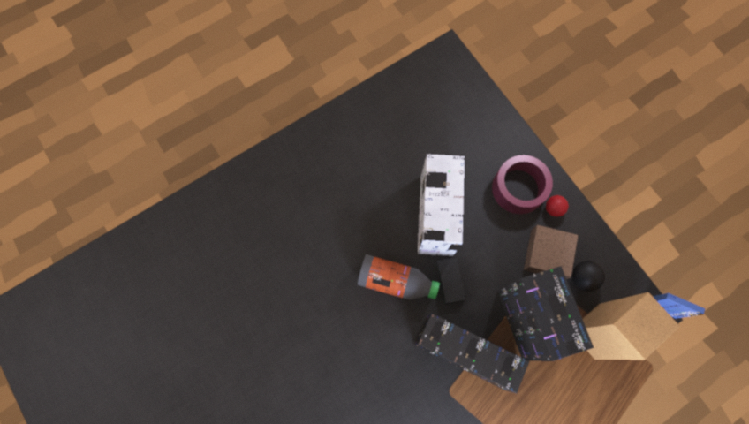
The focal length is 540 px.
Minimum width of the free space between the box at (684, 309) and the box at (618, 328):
6.0 centimetres
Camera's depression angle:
75°
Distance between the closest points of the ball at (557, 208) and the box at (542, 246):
3.1 centimetres
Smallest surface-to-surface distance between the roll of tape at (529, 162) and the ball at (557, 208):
0.5 centimetres
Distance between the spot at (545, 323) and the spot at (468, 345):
13.7 centimetres
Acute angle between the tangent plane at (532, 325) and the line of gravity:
0°
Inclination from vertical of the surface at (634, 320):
90°
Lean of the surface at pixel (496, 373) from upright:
90°
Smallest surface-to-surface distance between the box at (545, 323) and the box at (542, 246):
1.6 centimetres
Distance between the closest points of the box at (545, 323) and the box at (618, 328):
3.4 centimetres
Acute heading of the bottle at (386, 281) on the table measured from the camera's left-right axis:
16°
